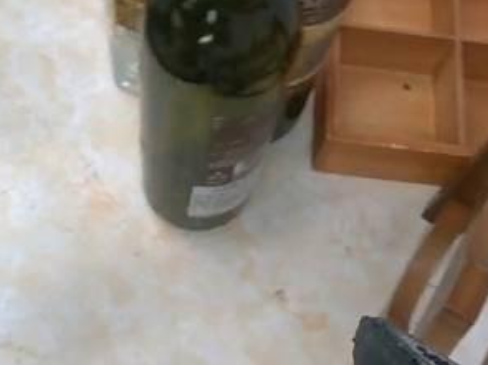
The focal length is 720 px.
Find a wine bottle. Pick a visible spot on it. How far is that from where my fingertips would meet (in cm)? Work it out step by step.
Where the fingertips would meet: at (165, 336), depth ~ 14.9 cm
Wine bottle: at (220, 5), depth ~ 29.0 cm
Forward = object depth - fingertip depth = 29.0 - 14.9 = 14.1 cm
Right of the fingertips ~ 1.9 cm
Down from the fingertips ~ -11.5 cm
Distance = sqrt(forward**2 + right**2 + down**2) = sqrt(14.1**2 + 1.9**2 + (-11.5)**2) = 18.3 cm
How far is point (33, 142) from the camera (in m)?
0.497
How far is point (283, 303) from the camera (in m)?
0.467
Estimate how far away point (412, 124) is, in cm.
51.3
